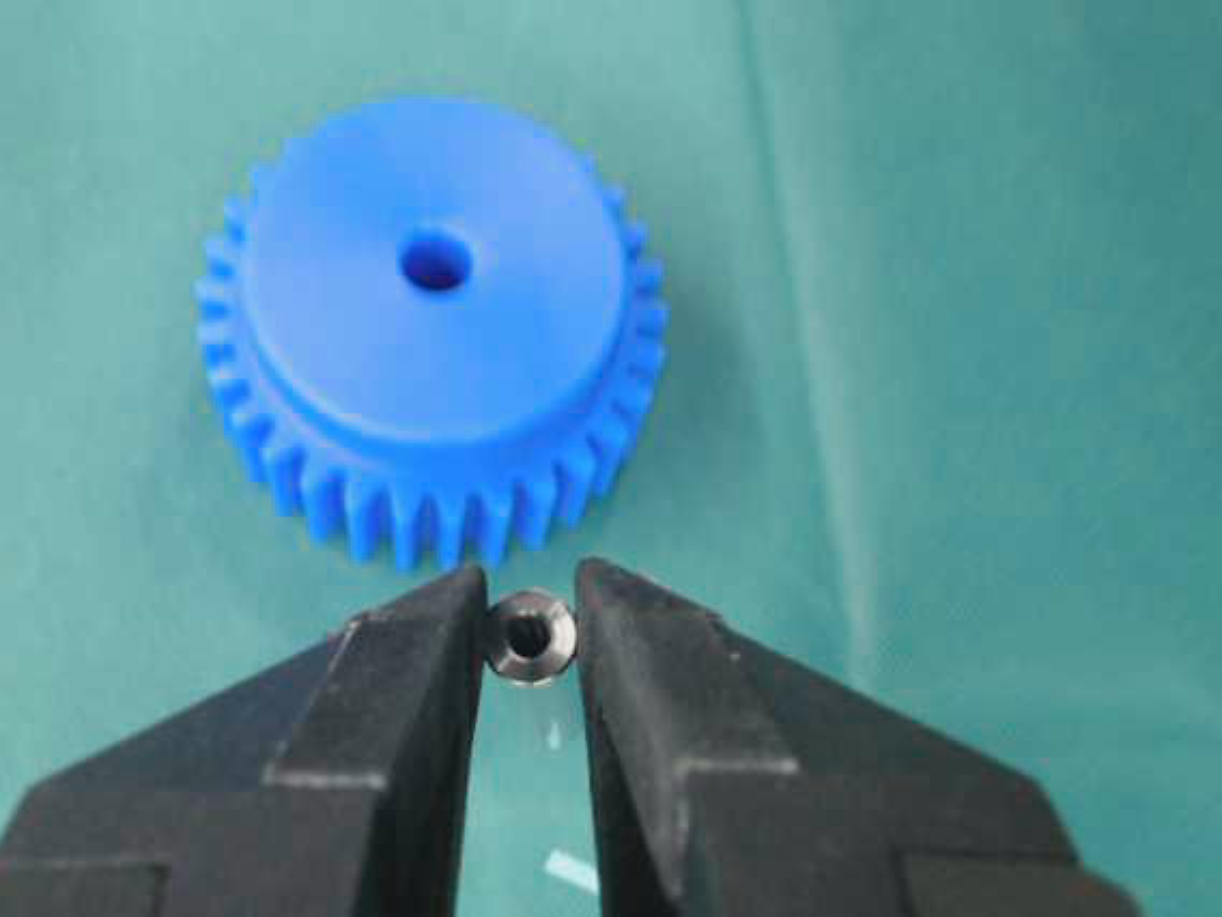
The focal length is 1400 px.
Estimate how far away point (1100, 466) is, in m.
0.235
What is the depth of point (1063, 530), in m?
0.231
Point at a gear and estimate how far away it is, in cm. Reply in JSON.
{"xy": [435, 313], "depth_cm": 20.5}
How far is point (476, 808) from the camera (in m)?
0.215
